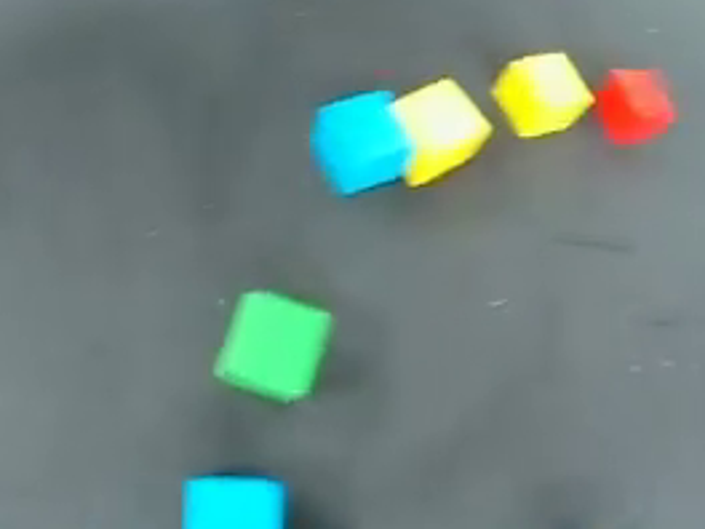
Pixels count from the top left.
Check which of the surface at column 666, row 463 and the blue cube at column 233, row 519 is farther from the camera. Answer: the surface at column 666, row 463
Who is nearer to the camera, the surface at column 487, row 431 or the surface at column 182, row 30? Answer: the surface at column 487, row 431
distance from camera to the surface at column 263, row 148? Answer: about 24.5 cm
